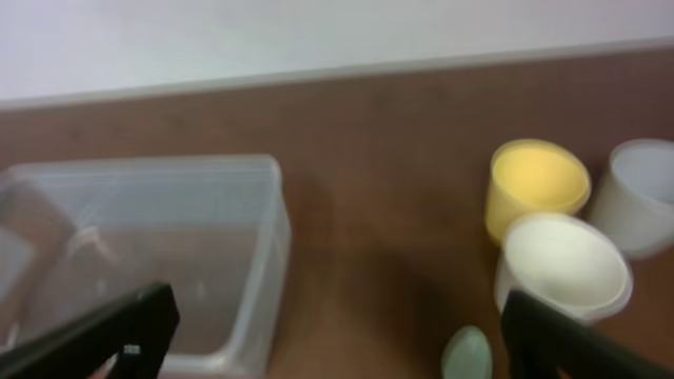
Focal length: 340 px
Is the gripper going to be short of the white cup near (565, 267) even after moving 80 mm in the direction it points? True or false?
True.
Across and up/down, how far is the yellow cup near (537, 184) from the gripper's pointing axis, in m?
0.186 m to the right, 0.056 m down.
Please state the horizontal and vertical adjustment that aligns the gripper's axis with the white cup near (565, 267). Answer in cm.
18.1 cm to the right, 9.7 cm down.
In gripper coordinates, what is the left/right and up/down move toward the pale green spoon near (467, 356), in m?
0.107 m to the right, 0.168 m down.
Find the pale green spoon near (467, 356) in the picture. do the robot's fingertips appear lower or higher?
Higher.
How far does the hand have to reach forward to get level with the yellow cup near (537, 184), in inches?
Approximately 8.5 in.
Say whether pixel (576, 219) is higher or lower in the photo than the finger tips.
Higher.
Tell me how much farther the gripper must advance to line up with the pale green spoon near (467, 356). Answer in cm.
Approximately 12.3 cm.
